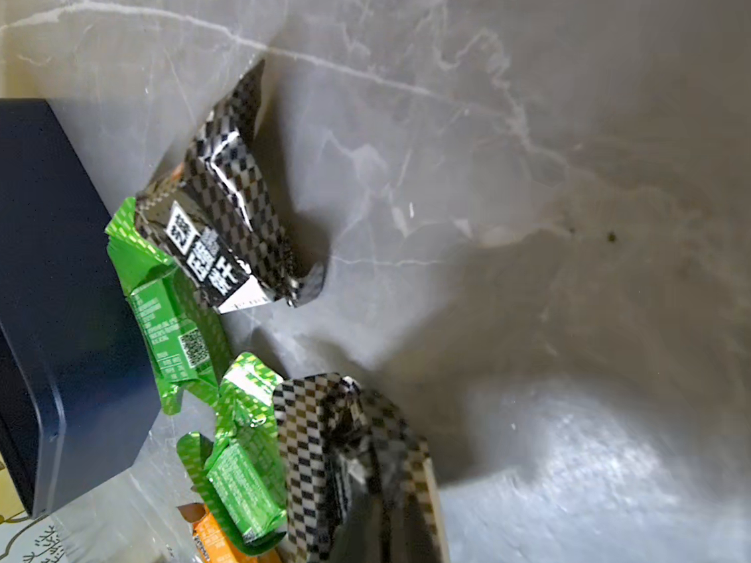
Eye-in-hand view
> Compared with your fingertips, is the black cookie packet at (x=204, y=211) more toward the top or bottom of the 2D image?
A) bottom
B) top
B
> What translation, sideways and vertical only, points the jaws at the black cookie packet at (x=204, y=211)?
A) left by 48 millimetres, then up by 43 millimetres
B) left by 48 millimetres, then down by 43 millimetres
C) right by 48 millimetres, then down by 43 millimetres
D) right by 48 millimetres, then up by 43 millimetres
A
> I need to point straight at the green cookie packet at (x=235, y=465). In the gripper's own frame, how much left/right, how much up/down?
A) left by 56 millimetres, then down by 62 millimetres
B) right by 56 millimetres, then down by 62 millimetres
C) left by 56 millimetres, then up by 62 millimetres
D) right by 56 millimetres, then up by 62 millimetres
A
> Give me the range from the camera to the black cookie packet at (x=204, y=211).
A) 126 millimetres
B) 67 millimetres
A
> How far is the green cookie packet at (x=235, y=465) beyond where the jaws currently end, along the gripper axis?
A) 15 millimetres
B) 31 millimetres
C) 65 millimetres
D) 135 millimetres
C
